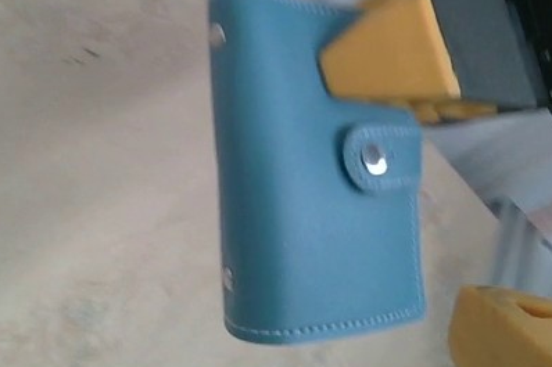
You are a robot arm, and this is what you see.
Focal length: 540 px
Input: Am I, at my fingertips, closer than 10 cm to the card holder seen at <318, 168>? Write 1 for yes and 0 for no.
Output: 1
